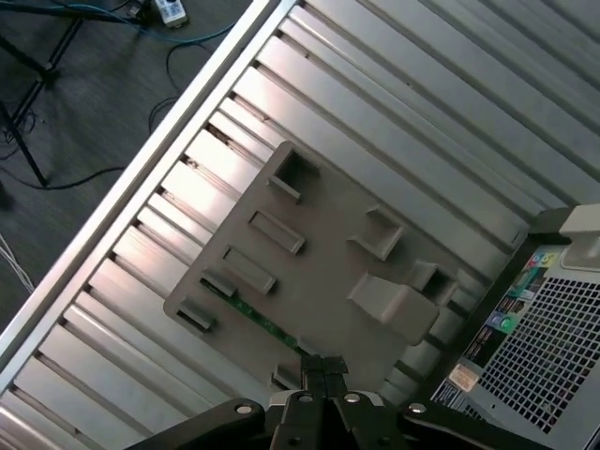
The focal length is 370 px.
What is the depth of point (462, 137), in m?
0.38
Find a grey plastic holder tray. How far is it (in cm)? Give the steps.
Location: (305, 234)
Edges: (224, 221), (402, 350)
Size in pixels = √((402 - 224)² + (350 - 221)²) = 220 px
Physical size ≈ 21.6 cm
Distance from the camera = focal length · physical size / size in pixels = 370 · 21.6 / 220 = 36.3 cm
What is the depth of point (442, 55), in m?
0.38
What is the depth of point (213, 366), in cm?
36.3
